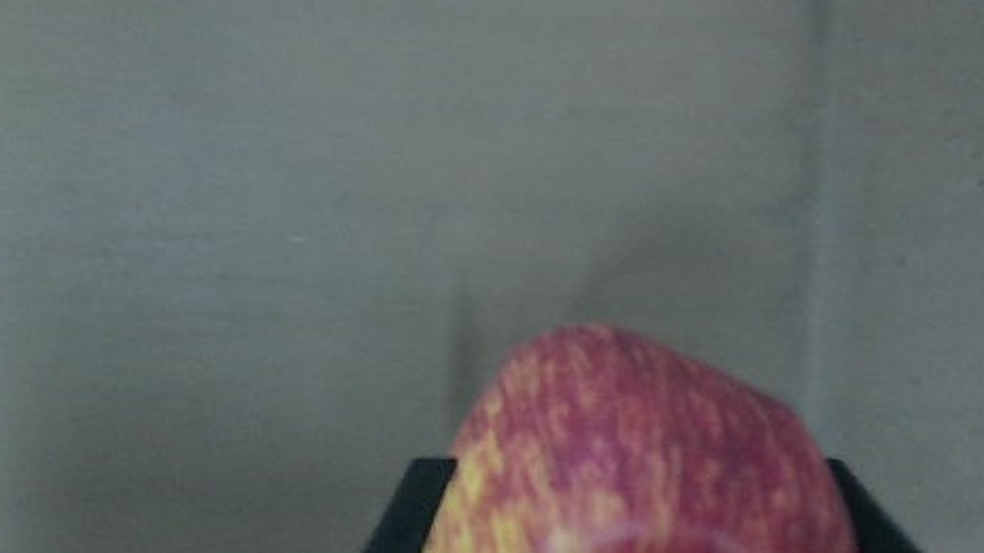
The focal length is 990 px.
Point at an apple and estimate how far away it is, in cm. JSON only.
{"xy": [642, 534], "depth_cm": 11.7}
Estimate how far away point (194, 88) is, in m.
0.200
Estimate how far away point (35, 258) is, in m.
0.200
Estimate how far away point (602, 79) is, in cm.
20.4
